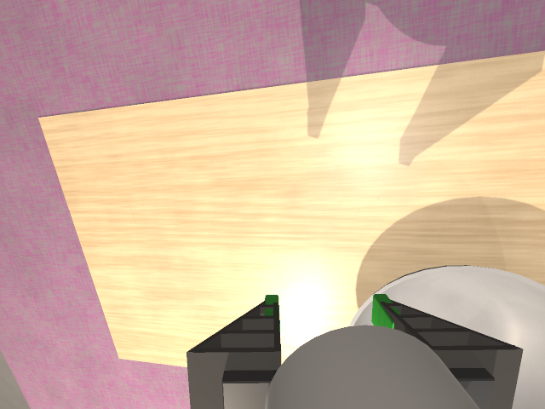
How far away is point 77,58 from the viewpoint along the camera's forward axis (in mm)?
243

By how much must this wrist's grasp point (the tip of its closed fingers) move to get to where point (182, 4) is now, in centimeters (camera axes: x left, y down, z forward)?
(9.4, -20.2, 4.3)

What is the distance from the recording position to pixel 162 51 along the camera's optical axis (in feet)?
0.737

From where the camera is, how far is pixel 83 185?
283 mm

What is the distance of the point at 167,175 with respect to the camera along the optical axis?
0.845 ft

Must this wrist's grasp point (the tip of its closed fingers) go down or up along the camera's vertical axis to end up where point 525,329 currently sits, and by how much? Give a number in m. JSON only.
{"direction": "down", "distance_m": 0.033}

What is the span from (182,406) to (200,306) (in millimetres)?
159

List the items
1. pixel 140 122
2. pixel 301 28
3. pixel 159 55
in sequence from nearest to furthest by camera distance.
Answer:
pixel 301 28 → pixel 159 55 → pixel 140 122

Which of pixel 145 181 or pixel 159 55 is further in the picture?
pixel 145 181

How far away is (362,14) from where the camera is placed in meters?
0.187

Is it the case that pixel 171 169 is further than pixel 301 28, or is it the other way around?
pixel 171 169

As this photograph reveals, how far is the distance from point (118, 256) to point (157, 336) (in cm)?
10.2

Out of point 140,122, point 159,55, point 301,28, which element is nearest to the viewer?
point 301,28

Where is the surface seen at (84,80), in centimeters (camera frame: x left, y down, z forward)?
(15.8, -10.4, 24.8)

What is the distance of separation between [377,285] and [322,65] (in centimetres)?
17.7

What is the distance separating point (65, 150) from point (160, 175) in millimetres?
98

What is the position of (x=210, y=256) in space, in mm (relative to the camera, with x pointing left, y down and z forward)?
(58, 49, 275)

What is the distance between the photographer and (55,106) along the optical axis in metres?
0.263

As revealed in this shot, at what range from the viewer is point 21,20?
24.4 centimetres

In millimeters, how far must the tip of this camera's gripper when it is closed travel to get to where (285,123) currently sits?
132

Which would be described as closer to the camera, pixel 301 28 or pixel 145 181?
pixel 301 28

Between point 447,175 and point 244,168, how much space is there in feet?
0.486

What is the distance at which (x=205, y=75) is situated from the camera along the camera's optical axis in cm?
22.3

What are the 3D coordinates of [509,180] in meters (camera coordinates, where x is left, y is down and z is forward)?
(-0.158, -0.016, 0.197)

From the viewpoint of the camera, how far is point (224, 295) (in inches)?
11.25

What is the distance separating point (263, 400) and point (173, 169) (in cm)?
19.8
